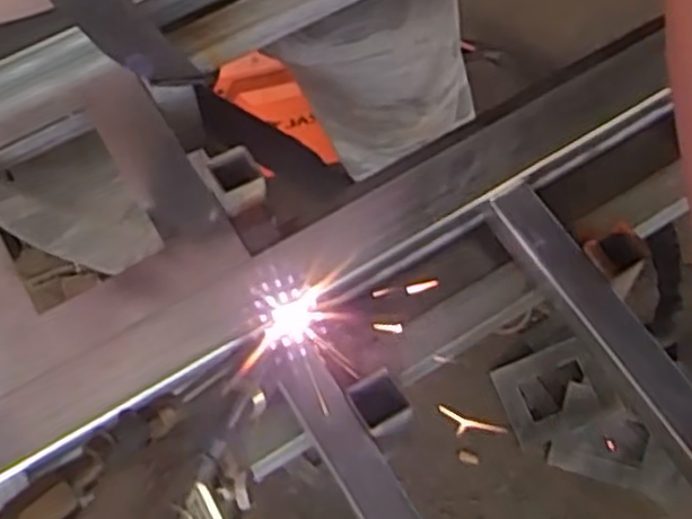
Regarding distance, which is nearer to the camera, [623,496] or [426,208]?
[426,208]

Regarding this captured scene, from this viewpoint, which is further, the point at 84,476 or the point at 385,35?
the point at 385,35

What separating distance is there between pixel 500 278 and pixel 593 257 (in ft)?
0.14

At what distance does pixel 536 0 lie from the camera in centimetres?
138.7

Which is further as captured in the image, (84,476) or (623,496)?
(623,496)

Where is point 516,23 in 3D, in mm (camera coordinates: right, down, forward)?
(289, -400, 1398)

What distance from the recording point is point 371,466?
32.1 cm

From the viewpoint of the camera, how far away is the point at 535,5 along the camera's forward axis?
54.59 inches

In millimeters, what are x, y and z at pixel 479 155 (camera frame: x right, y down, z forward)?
(60, -47, 372)

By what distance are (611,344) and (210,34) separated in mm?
250

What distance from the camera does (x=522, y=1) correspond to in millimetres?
1402

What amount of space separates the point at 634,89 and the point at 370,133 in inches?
19.58

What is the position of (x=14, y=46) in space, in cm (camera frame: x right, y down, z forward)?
(-15.9, -10.2, 40.6)

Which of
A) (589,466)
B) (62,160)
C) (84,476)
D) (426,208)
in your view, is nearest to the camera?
(84,476)

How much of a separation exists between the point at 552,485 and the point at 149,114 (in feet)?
2.62

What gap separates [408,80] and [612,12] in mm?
657

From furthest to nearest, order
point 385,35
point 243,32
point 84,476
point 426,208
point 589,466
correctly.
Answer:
point 589,466 > point 385,35 > point 243,32 > point 426,208 > point 84,476

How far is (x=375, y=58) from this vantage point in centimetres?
71.2

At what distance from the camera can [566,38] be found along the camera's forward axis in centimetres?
132.5

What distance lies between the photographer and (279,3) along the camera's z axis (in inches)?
16.98

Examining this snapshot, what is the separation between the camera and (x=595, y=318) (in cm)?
34.1

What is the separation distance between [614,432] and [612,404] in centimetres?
4.0

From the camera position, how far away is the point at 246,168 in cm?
37.1
